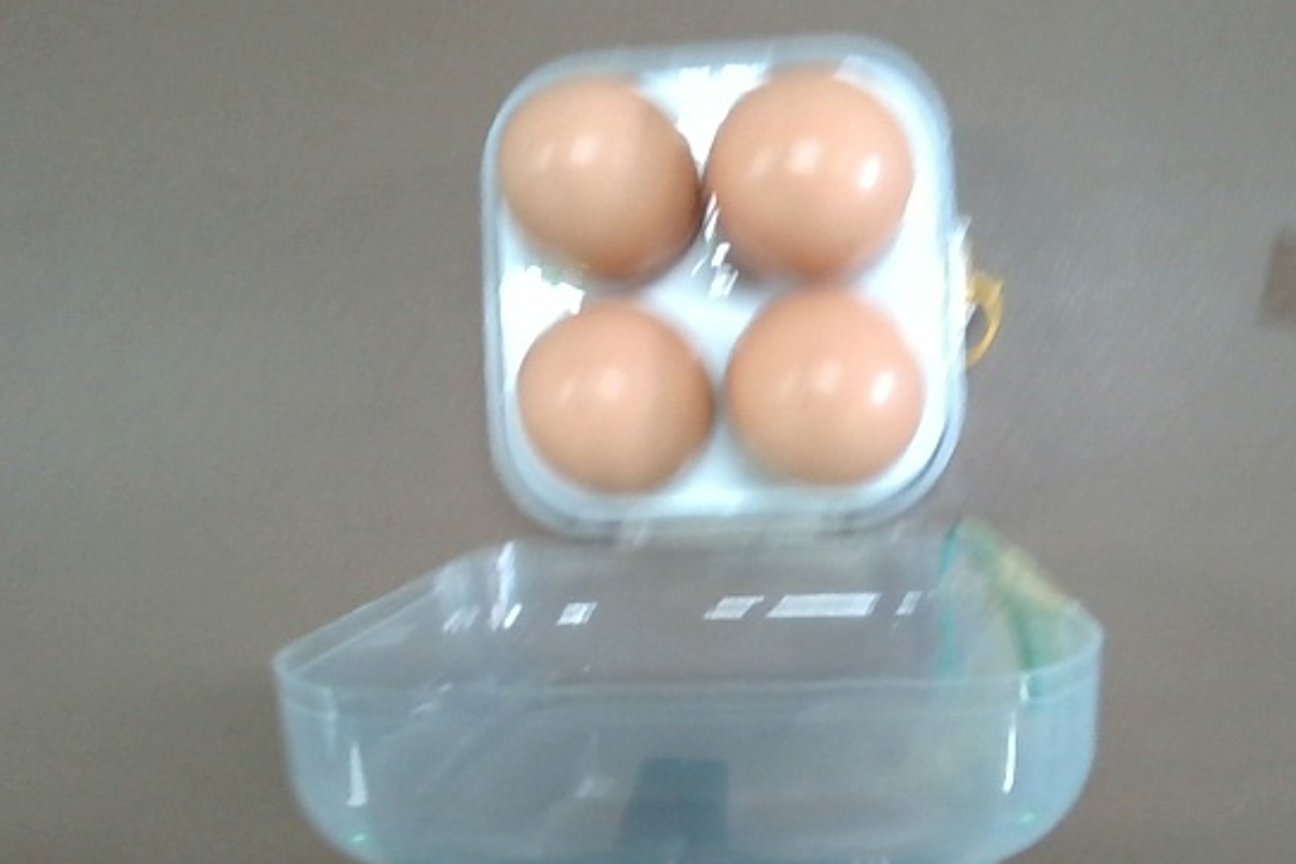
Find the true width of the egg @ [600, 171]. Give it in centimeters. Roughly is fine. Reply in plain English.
A gripper closing on the egg @ [600, 171] needs an opening of about 4 centimetres.

